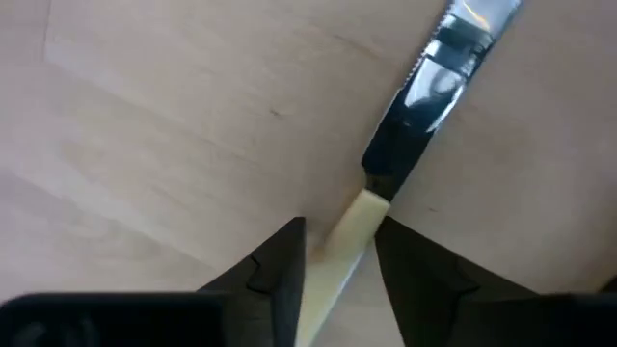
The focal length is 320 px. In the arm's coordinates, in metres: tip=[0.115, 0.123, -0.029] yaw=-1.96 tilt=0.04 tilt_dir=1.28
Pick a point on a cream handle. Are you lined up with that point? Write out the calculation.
Cream handle: at (335, 258)
Going straight down, the gripper lands at: (340, 229)
Offset right in the image ~ -0.002 m
Offset up in the image ~ -0.003 m
Image right, in the arm's axes = (cos(yaw), sin(yaw)) = (cos(-1.96), sin(-1.96)) = (-0.379, -0.925)
Image up, in the arm's axes = (-sin(yaw), cos(yaw)) = (0.925, -0.379)
Move = offset right * image right + offset up * image up = -0.002 * (-0.379, -0.925) + (-0.003) * (0.925, -0.379) = (-0.002, 0.003) m
Target = tip + move = (0.115, 0.123) + (-0.002, 0.003) = (0.113, 0.126) m
Distance to move = sqrt((-0.002)**2 + 0.003**2) = 0.004 m
Lined up (within 0.02 m)? 0.004 < 0.02, so yes
